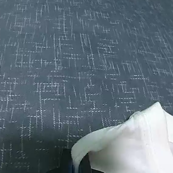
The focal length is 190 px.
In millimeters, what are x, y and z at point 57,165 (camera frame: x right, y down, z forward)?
(-19, 54, 120)

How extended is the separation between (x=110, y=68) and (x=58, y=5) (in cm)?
11.1

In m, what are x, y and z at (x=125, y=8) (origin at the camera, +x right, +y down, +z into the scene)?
(0.060, -0.119, 0.264)

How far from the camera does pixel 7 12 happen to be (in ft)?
0.642

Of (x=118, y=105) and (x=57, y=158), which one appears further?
(x=118, y=105)

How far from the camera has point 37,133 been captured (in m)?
0.129

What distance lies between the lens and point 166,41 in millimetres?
245

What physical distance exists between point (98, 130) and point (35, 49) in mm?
96

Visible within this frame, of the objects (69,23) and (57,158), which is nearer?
(57,158)

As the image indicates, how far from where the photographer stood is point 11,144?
4.71 inches

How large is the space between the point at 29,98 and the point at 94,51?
84mm

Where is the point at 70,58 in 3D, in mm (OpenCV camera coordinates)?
(-15, -27, 179)

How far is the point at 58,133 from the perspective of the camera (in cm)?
13.4

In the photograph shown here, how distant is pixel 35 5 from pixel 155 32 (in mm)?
165

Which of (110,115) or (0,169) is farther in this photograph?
(110,115)

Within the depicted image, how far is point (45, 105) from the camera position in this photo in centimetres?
14.4

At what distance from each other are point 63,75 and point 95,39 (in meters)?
0.065

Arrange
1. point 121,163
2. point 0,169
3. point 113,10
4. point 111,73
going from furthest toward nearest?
1. point 113,10
2. point 111,73
3. point 121,163
4. point 0,169

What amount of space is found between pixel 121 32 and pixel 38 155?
0.566 ft

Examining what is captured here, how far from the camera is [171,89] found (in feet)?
0.631

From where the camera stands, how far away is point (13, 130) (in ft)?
0.412

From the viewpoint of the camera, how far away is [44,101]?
0.146 meters

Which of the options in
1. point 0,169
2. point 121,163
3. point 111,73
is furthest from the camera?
point 111,73
